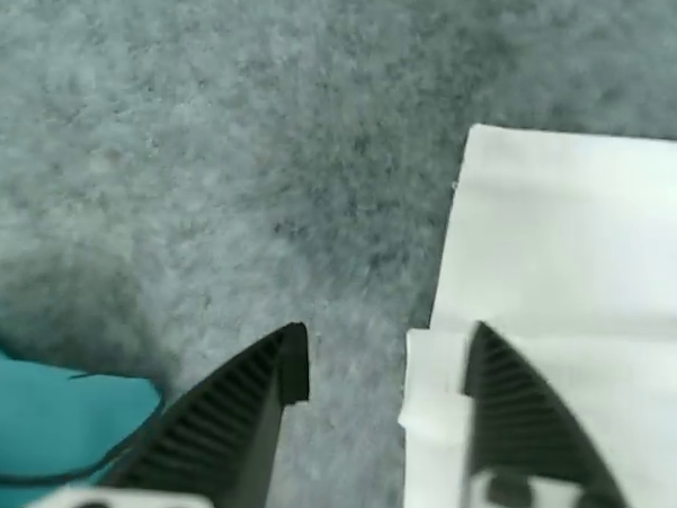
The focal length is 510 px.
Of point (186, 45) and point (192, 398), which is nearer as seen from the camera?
point (192, 398)

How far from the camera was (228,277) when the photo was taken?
0.514 ft

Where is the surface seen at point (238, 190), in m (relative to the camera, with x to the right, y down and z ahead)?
(-0.029, -0.019, 0.150)

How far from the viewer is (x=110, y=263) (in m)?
0.158

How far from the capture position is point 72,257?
158 mm

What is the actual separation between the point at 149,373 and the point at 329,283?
0.219 feet

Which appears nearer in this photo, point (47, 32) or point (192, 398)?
point (192, 398)

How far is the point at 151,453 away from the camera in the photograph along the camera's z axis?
86 mm

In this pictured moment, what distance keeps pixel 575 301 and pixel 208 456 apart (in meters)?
0.113

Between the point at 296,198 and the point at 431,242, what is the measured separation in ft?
0.137

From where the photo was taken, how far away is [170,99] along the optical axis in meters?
0.145

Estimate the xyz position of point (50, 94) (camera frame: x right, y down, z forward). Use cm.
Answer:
(-8.3, -4.6, 14.7)

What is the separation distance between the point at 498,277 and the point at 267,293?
0.069 meters

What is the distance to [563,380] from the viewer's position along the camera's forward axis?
0.511ft

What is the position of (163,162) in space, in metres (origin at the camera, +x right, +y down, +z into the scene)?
(-0.051, -0.027, 0.149)

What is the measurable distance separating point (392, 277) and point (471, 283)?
2.3cm

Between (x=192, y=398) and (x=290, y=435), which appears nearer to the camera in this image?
(x=192, y=398)

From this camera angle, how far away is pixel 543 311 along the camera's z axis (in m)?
0.153

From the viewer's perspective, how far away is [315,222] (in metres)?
0.151

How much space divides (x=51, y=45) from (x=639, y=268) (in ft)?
0.584

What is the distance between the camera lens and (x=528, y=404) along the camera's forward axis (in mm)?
95
